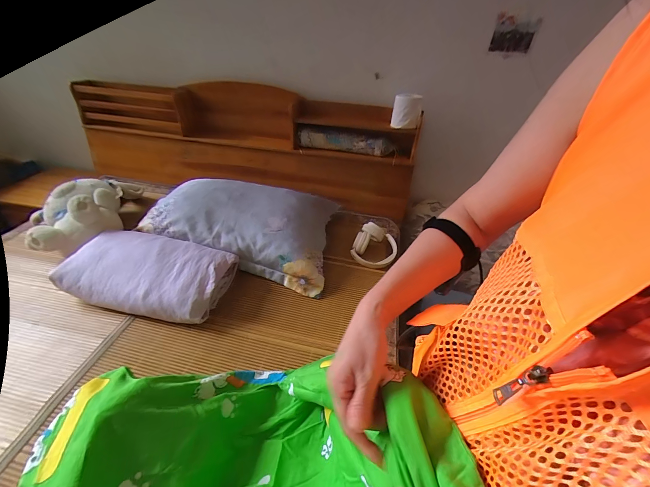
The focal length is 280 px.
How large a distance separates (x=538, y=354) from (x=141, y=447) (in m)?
0.553

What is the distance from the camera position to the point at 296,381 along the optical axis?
1.725 feet

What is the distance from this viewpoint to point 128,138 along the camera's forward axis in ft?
4.079

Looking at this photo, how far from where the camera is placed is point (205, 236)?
0.907 metres

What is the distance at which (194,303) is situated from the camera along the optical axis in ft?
2.451

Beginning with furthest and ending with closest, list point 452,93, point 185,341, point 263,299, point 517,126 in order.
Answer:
point 517,126
point 452,93
point 263,299
point 185,341

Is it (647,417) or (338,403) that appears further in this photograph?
(338,403)

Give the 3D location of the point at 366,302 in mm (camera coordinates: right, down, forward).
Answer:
(47, 67, 316)

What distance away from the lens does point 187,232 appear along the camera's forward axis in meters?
0.914

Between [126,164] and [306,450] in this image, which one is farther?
[126,164]

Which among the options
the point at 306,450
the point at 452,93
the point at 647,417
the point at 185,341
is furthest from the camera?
the point at 452,93

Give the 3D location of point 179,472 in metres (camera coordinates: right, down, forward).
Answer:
(-0.233, 0.365, 0.449)

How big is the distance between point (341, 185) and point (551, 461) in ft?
3.495

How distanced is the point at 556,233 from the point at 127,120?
153.6 cm

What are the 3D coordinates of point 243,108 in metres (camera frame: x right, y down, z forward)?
(-0.316, -0.524, 1.090)

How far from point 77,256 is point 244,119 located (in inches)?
29.24

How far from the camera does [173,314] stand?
74.8 centimetres

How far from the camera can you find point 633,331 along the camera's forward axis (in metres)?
0.148

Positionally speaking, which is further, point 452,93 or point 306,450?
point 452,93

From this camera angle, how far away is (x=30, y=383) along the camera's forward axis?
640 millimetres

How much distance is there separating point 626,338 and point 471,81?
122.5 centimetres

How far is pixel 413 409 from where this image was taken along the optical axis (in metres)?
0.259

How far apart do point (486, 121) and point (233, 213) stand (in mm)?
1113
